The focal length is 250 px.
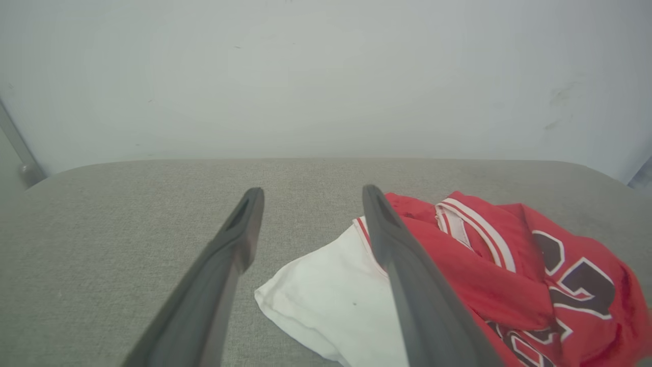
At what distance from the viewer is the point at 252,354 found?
0.593 feet

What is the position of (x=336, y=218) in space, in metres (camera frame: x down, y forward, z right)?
(0.054, 0.307, 0.015)

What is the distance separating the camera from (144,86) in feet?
1.77

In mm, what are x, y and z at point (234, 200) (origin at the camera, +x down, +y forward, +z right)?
(33, 329, -119)

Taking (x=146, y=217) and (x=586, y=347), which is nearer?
(x=586, y=347)

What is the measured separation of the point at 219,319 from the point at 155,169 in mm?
425

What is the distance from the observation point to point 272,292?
0.722 ft

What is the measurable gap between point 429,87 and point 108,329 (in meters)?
0.68

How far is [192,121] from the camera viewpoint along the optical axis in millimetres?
592

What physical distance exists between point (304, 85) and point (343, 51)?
11.2 centimetres

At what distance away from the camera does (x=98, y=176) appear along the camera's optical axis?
0.38m

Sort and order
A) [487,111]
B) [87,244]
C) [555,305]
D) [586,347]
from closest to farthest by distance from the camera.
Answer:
[586,347] < [555,305] < [87,244] < [487,111]

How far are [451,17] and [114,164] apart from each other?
72.9 cm

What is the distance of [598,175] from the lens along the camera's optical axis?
49.9cm

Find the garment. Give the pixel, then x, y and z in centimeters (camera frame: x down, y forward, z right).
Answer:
[488,276], at (8.5, 20.4, 13.8)

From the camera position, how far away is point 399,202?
310 millimetres

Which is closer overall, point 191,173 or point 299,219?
point 299,219

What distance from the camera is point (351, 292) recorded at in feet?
0.73
